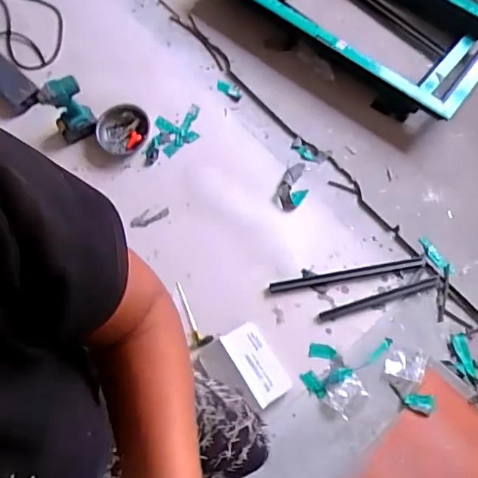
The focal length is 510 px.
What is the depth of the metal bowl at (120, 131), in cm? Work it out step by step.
Opposite edges: (95, 129), (150, 129)
Actual size ≈ 18.3 cm
Size in pixels = 150 − 95 = 55 px
Distance from the camera = focal length × actual size / size in pixels = 510 × 18.3 / 55 = 169.7 cm
